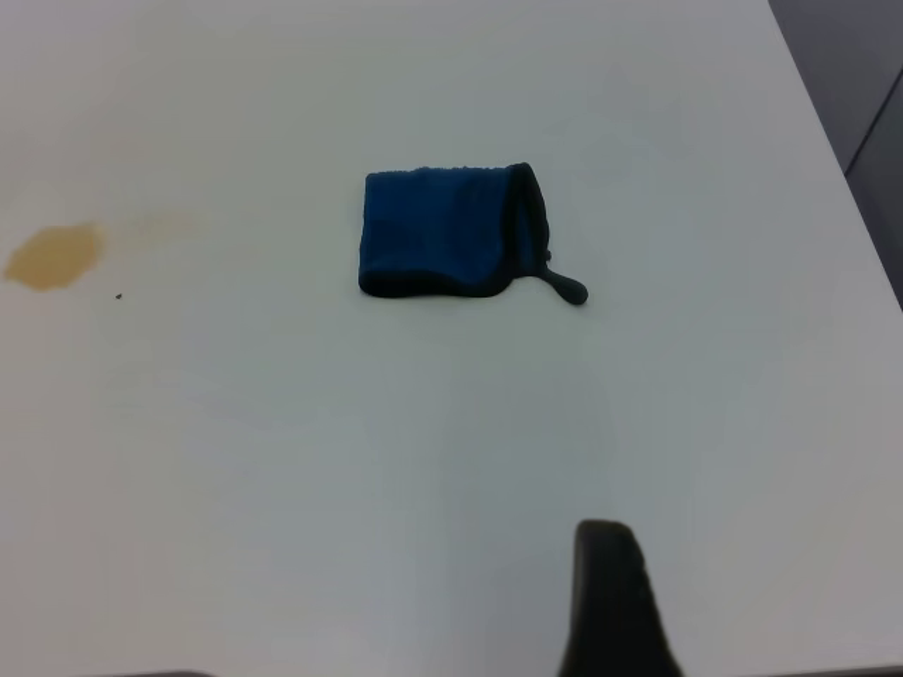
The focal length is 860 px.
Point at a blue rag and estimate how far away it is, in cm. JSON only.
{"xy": [446, 232], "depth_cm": 57.5}
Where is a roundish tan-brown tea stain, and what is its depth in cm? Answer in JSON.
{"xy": [58, 254], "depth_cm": 58.9}
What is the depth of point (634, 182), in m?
0.618
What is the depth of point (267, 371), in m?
0.534
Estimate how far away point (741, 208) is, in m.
0.603
